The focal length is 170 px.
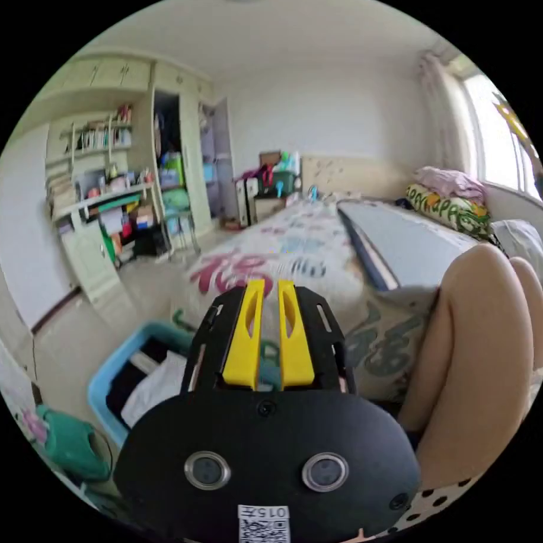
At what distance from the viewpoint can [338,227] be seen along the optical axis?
1000 millimetres

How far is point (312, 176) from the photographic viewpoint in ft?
10.342

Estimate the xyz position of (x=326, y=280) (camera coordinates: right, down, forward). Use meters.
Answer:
(0.169, 0.026, 0.494)

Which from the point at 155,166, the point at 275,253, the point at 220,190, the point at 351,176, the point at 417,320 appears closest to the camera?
the point at 417,320

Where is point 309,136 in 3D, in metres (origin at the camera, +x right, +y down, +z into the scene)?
(0.821, -2.915, 2.843)

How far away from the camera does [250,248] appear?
72.1 centimetres

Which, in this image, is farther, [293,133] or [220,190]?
[220,190]

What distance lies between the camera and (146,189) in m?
2.375

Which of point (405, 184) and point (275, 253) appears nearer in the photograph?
point (275, 253)

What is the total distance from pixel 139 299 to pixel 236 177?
298.7cm

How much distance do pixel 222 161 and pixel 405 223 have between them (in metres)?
4.310

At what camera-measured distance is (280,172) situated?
2992mm

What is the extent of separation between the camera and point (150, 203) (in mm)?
2530

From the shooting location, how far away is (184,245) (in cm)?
333.4

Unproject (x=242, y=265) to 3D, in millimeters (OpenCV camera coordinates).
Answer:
(-101, -22, 566)

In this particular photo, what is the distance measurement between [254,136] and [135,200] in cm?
294.3

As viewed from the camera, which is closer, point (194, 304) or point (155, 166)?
point (194, 304)

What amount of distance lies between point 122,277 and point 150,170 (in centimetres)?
205.7

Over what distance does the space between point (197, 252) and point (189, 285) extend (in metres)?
2.655

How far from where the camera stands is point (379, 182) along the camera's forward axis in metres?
2.726

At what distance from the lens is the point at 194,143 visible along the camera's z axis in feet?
9.477

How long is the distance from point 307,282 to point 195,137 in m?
4.307

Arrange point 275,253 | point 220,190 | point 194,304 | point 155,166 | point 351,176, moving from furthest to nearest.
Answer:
point 220,190 → point 351,176 → point 155,166 → point 275,253 → point 194,304
